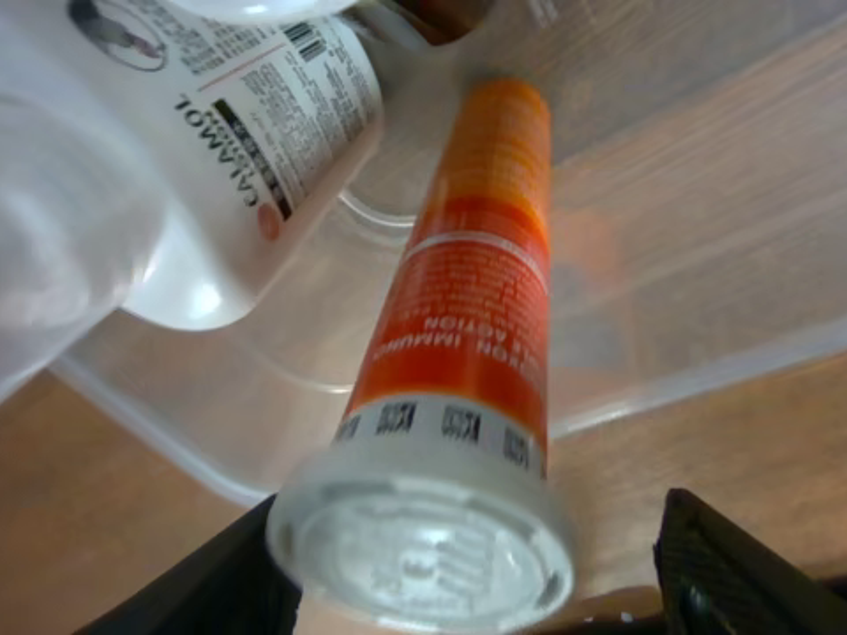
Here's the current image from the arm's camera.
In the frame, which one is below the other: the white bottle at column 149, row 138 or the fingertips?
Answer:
The fingertips
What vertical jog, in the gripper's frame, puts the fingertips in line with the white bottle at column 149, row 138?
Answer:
Up: 5.9 centimeters
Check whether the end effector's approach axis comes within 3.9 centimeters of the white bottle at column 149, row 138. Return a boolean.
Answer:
False
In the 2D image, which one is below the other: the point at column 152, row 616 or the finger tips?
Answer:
The point at column 152, row 616
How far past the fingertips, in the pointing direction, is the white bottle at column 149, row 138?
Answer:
1.6 centimeters
